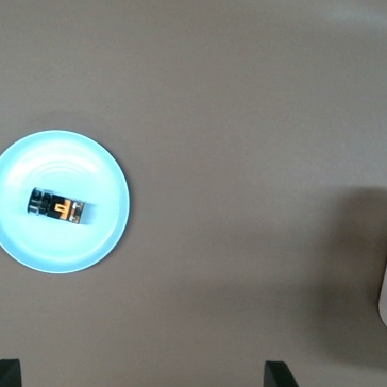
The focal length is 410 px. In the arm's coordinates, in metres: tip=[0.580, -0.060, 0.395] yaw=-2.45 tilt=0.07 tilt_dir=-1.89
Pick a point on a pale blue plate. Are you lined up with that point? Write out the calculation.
Pale blue plate: at (16, 239)
Going straight down, the gripper lands at: (144, 258)
Offset right in the image ≈ -0.169 m
Offset up in the image ≈ 0.030 m
Image right, in the arm's axes = (cos(yaw), sin(yaw)) = (cos(-2.45), sin(-2.45)) = (-0.770, -0.638)
Image up, in the arm's axes = (-sin(yaw), cos(yaw)) = (0.638, -0.770)
Move = offset right × image right + offset up × image up = -0.169 × (-0.770, -0.638) + 0.030 × (0.638, -0.770) = (0.149, 0.085) m
Target = tip + move = (0.580, -0.060) + (0.149, 0.085) = (0.729, 0.025) m
Distance to move = √(0.149² + 0.085²) = 0.172 m
Lined up (within 0.02 m)? 0.172 ≥ 0.02, so no
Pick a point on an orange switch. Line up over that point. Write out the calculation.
Orange switch: at (60, 206)
Going straight down, the gripper lands at: (144, 258)
Offset right in the image ≈ -0.104 m
Offset up in the image ≈ 0.072 m
Image right, in the arm's axes = (cos(yaw), sin(yaw)) = (cos(-2.45), sin(-2.45)) = (-0.770, -0.638)
Image up, in the arm's axes = (-sin(yaw), cos(yaw)) = (0.638, -0.770)
Move = offset right × image right + offset up × image up = -0.104 × (-0.770, -0.638) + 0.072 × (0.638, -0.770) = (0.126, 0.011) m
Target = tip + move = (0.580, -0.060) + (0.126, 0.011) = (0.706, -0.049) m
Distance to move = √(0.126² + 0.011²) = 0.126 m
Lined up already (within 0.02 m)? 0.126 ≥ 0.02, so no
